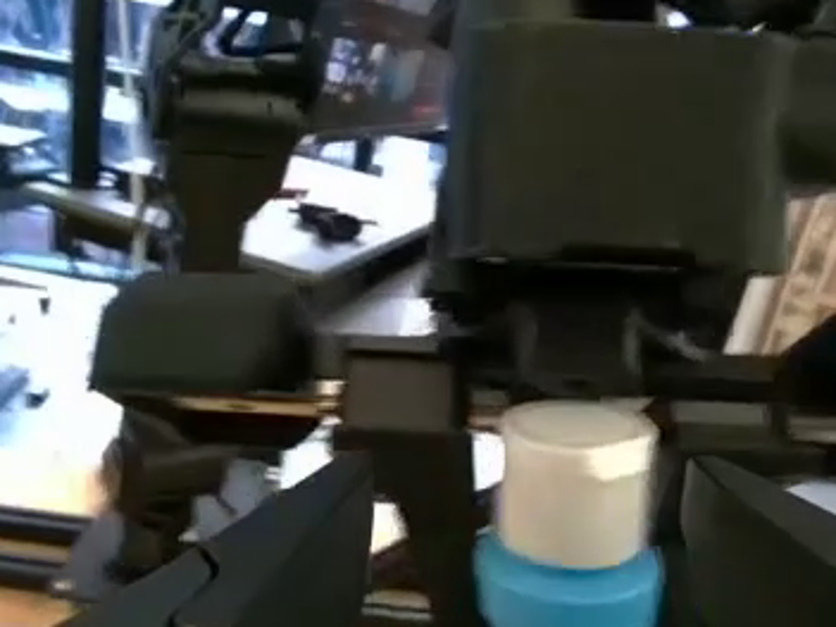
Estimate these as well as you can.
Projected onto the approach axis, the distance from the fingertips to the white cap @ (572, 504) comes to 1.3 cm.
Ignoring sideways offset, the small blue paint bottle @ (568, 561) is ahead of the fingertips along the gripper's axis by 1.3 cm.
